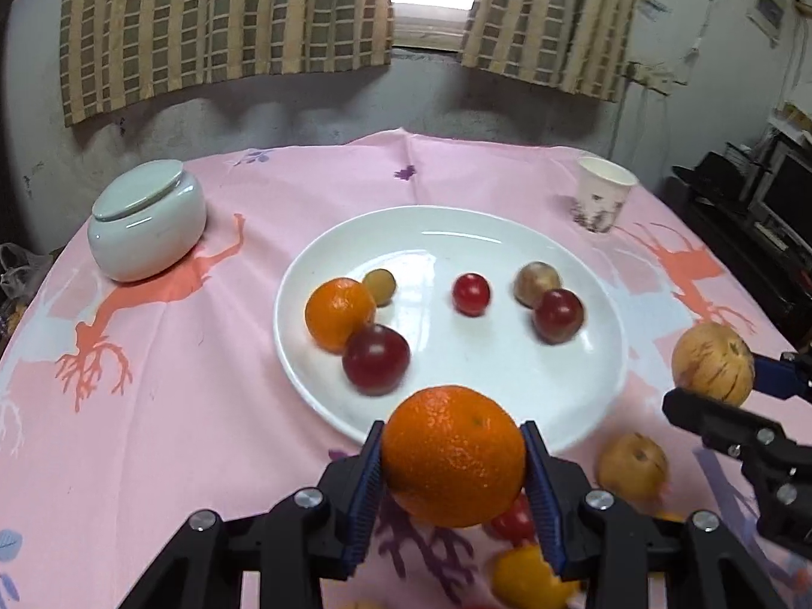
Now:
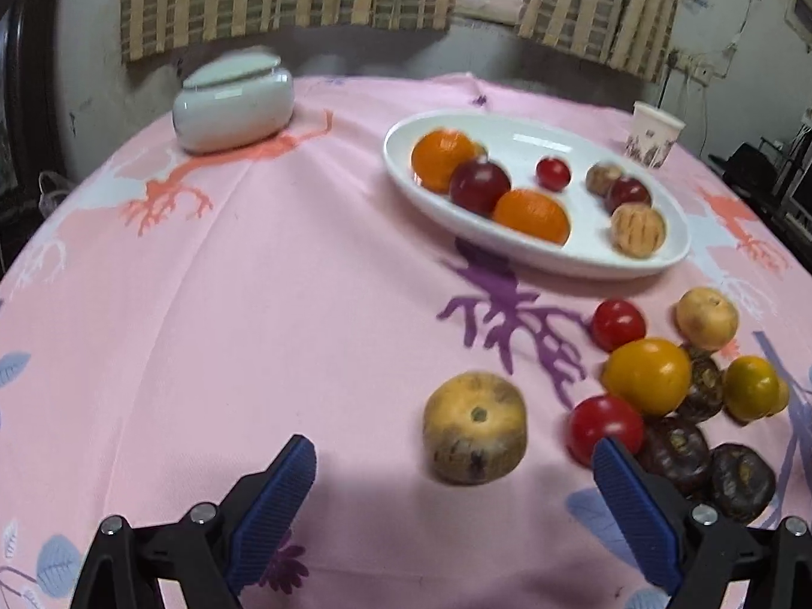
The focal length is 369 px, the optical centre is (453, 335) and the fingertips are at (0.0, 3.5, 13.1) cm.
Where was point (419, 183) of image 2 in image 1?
[315, 343]
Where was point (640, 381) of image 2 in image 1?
[525, 590]
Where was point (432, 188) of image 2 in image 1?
[328, 349]
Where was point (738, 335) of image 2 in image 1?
[672, 468]
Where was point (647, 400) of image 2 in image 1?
[530, 604]
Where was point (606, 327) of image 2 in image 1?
[502, 526]
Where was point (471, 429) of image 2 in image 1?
out of view
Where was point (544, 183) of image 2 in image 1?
[460, 309]
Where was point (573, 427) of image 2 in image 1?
out of view
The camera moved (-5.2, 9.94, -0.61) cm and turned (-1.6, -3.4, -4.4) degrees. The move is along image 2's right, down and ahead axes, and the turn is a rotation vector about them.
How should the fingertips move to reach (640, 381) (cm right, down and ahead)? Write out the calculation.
Match in image 1: (525, 590)
Lens distortion: too large to triangulate
Depth ≈ 14.6 cm
Right of the camera ≈ 8.2 cm
Down from the camera ≈ 2.0 cm
Offset = (right, down, depth) - fingertips = (8.2, 2.0, 14.6) - (0.0, 3.5, 13.1) = (8.2, -1.5, 1.5) cm
Between the fingers? no
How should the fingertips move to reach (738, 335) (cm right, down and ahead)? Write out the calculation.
Match in image 1: (672, 468)
Lens distortion: too large to triangulate
Depth ≈ 22.2 cm
Right of the camera ≈ 22.1 cm
Down from the camera ≈ 0.0 cm
Offset = (right, down, depth) - fingertips = (22.1, 0.0, 22.2) - (0.0, 3.5, 13.1) = (22.1, -3.5, 9.1) cm
Between the fingers? no
